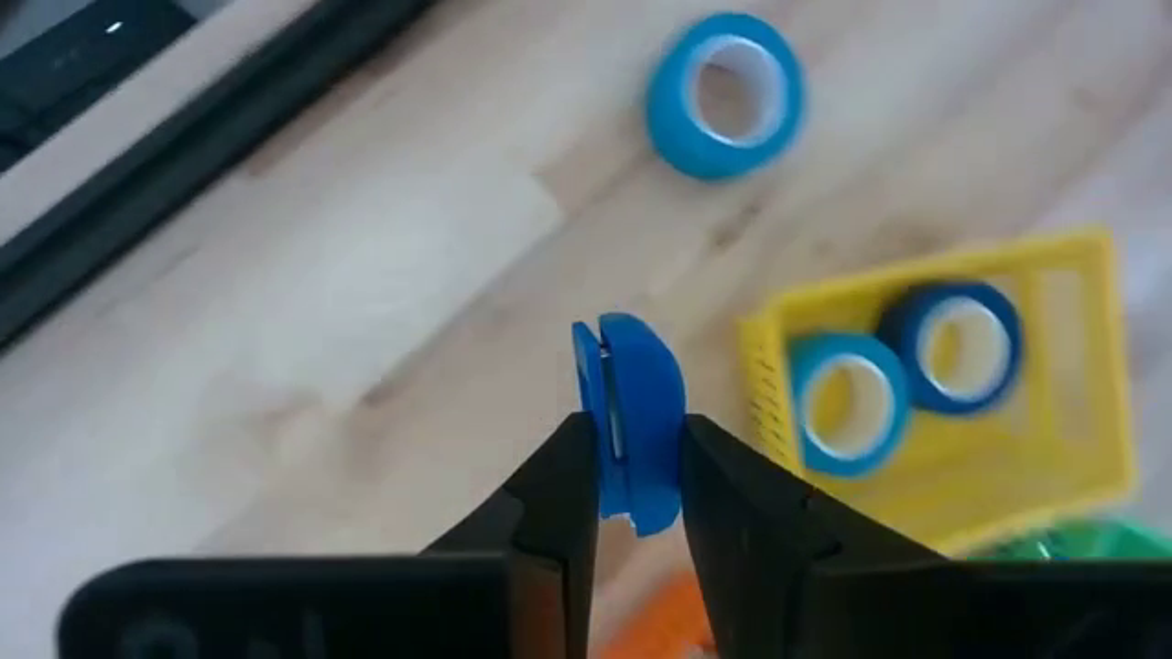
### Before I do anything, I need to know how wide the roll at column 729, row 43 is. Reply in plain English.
The roll at column 729, row 43 is approximately 2.5 inches in width.

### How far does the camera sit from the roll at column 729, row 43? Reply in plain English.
The distance between the lens and the roll at column 729, row 43 is 9.0 inches.

